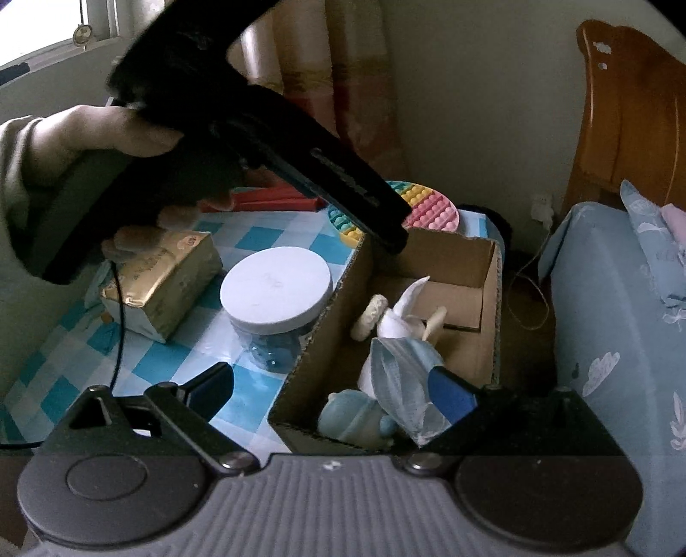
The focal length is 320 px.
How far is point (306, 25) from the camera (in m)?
0.451
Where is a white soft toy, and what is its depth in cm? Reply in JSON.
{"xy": [396, 324], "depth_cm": 25.7}
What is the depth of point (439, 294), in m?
0.323
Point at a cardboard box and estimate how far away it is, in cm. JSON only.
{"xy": [465, 268], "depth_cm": 30.9}
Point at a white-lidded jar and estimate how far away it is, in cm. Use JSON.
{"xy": [275, 292], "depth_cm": 25.3}
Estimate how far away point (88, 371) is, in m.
0.283
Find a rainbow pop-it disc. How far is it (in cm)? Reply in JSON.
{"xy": [434, 211], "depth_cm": 43.9}
